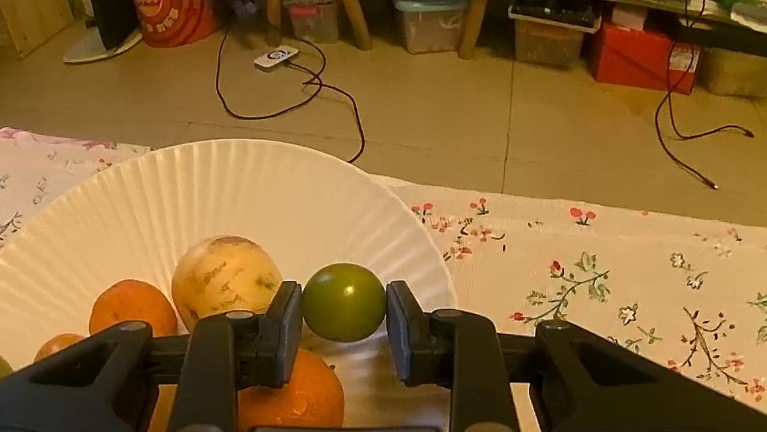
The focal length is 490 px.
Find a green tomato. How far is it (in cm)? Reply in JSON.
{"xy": [345, 298], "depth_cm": 13.9}
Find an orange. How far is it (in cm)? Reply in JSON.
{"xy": [132, 298], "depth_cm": 17.8}
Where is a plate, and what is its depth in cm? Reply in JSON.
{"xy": [312, 209], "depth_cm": 21.5}
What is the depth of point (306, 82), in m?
0.981
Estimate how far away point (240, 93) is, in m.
0.980
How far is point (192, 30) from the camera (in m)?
1.193
